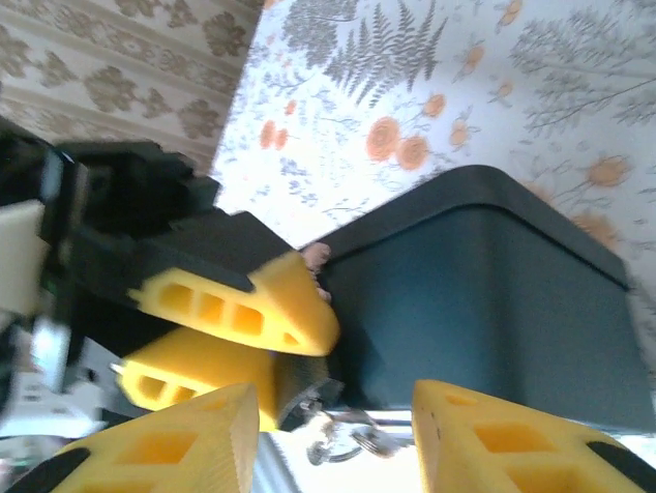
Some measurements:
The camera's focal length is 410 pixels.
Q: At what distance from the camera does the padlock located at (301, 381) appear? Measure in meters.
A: Close to 0.140 m.
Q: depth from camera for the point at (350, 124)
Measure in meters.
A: About 0.395 m.
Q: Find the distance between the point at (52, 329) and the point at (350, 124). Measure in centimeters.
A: That's roughly 31.7 cm.
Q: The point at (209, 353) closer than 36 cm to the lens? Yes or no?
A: Yes.
